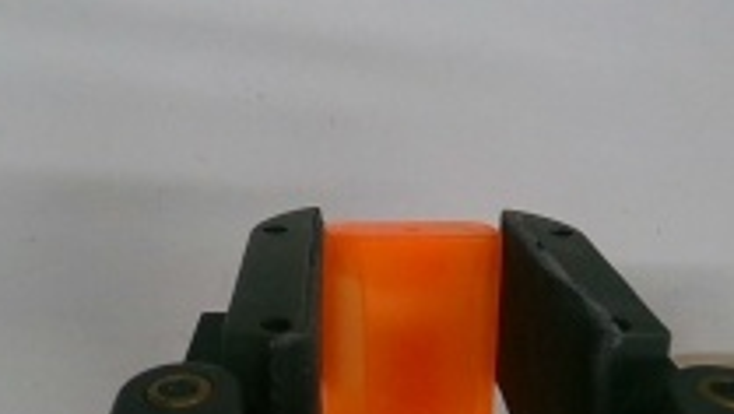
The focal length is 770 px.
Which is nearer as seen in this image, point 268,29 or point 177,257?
point 177,257

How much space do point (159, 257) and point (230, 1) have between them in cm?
6.6

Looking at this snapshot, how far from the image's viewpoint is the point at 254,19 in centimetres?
18.8

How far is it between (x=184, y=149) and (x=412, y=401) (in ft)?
0.314

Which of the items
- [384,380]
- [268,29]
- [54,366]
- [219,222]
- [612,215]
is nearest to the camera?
[384,380]

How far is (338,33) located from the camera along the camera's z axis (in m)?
0.198

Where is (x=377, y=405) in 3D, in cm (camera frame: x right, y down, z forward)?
(0.1, 2.5, 9.4)

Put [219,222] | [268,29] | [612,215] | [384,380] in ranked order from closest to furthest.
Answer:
[384,380], [219,222], [268,29], [612,215]

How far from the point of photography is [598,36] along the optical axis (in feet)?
0.794

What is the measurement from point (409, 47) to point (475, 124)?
0.027m

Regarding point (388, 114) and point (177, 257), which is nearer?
point (177, 257)

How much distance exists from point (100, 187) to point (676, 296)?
16.3cm

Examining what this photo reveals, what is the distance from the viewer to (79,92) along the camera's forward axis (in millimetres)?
163

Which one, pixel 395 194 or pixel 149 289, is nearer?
pixel 149 289

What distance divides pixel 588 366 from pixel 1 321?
0.369 ft

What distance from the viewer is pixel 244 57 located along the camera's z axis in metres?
0.183

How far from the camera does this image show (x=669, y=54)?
0.836ft

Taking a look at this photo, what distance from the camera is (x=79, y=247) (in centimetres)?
15.2

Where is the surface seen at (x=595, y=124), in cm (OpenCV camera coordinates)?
(6.7, -2.4, 22.9)

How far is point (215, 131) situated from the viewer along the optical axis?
17.4cm

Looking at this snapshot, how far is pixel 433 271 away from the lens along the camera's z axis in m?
0.094

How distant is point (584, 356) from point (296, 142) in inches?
4.55

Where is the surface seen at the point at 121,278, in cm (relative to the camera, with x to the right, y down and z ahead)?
(-5.0, 1.5, 15.4)
